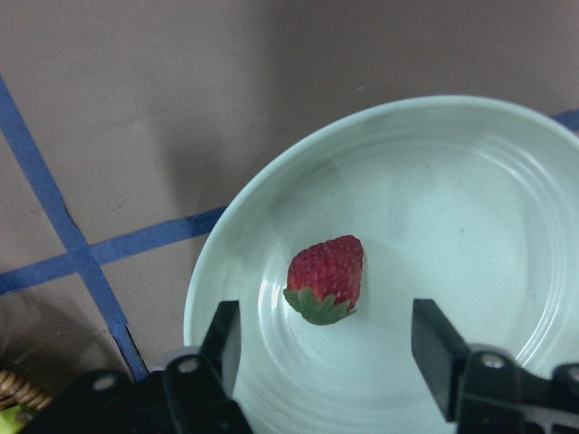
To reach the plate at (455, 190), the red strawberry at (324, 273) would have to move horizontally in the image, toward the right.
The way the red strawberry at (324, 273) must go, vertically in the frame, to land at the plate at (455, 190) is up.
